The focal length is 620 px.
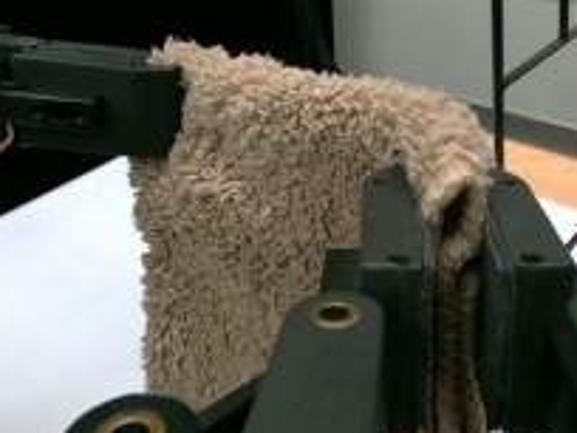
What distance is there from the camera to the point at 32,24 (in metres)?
1.332

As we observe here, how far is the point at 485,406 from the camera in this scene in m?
0.082

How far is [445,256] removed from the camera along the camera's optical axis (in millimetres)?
88

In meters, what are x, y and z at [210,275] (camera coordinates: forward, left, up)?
(0.160, 0.019, -0.015)

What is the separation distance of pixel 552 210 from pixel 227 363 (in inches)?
14.01

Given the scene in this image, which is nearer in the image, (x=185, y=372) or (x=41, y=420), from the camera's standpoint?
(x=185, y=372)

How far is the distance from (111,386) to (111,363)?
20mm

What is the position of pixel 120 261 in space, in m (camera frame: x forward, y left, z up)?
(0.505, 0.127, -0.034)

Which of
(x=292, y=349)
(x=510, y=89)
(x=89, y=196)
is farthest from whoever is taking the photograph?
(x=510, y=89)

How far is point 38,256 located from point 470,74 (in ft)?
4.448

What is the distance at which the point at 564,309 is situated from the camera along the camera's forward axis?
6.9 cm

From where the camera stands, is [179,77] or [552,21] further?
[552,21]

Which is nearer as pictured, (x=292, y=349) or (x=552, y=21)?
(x=292, y=349)

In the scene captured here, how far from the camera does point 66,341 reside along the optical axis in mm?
443

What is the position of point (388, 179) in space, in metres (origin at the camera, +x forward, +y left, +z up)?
(0.104, -0.017, 0.006)

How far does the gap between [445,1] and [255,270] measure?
1575mm

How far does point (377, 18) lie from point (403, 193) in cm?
176.5

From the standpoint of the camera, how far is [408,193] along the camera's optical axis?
97 mm

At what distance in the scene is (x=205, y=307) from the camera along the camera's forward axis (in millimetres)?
166

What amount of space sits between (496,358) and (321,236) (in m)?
0.061

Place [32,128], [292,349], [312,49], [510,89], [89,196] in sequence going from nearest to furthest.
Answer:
[292,349] < [32,128] < [89,196] < [510,89] < [312,49]

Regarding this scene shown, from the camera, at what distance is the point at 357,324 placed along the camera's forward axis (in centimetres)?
6.8

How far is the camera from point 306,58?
166.8cm
